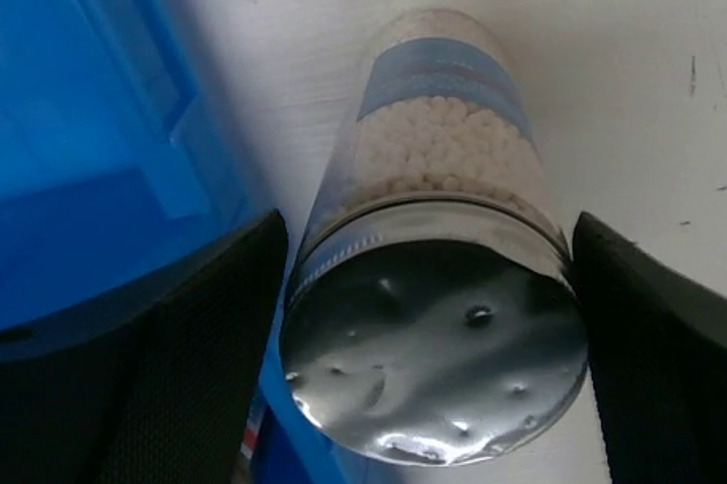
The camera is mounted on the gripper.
What distance separates the grey-capped bottle at (x=431, y=368) from the camera? Reply in plain English. 11.0 centimeters.
